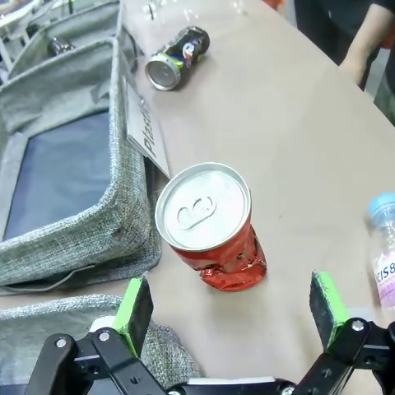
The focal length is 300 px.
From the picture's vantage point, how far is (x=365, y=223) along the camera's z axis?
0.860ft

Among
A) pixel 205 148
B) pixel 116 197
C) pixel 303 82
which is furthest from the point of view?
pixel 303 82

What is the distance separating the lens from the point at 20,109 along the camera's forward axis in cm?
38.9

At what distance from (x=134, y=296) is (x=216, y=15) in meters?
0.706

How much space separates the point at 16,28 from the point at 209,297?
2.318 m

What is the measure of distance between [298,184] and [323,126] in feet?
0.356

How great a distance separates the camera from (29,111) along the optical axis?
1.306 ft

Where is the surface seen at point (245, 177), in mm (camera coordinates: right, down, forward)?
(52, -22, 317)

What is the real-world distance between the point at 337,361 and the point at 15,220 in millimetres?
358

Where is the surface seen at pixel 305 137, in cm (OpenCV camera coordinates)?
(13.0, -7.4, 34.3)

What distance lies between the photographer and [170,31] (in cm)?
59.6

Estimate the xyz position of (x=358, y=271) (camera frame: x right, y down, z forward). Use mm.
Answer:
(144, 66, 235)

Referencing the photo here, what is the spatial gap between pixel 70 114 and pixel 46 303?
0.319 m

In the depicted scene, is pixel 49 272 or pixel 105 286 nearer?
pixel 49 272

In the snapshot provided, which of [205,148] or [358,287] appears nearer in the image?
[358,287]

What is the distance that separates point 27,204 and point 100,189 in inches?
4.10

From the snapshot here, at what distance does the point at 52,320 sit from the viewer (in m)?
0.184

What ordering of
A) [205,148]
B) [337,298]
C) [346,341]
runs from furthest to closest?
[205,148]
[337,298]
[346,341]

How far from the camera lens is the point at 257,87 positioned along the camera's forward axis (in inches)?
16.47

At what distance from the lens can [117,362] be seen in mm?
84

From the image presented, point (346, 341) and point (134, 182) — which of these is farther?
point (134, 182)

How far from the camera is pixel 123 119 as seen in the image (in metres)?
0.258

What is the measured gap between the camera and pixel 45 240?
19.8 centimetres
